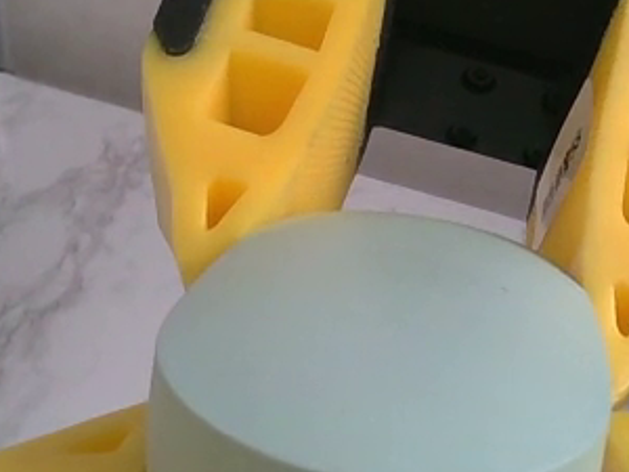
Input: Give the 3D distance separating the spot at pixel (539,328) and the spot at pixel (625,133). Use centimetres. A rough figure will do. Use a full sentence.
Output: Measured in 3D, the distance from the spot at pixel (539,328) to the spot at pixel (625,133) is 4 centimetres.
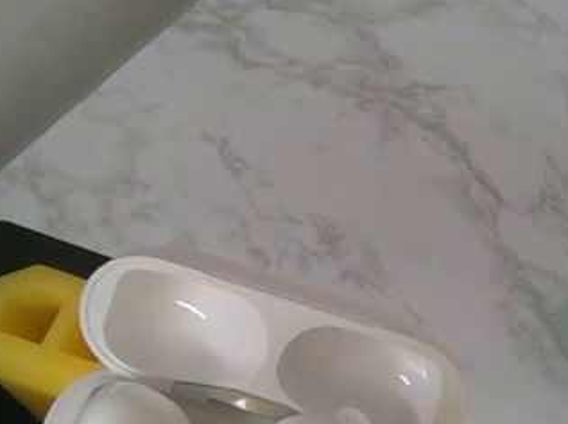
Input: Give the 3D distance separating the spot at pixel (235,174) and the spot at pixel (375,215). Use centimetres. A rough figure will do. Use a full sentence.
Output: Measured in 3D, the distance from the spot at pixel (235,174) to the spot at pixel (375,215) is 13 centimetres.
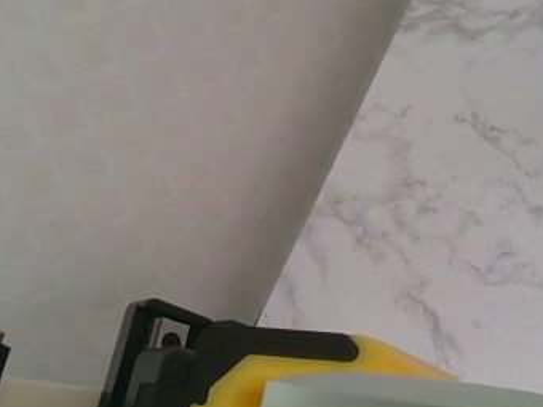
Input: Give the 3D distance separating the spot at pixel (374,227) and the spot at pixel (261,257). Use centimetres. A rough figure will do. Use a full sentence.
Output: Measured in 3D, the distance from the spot at pixel (374,227) to the spot at pixel (261,257) is 20 centimetres.
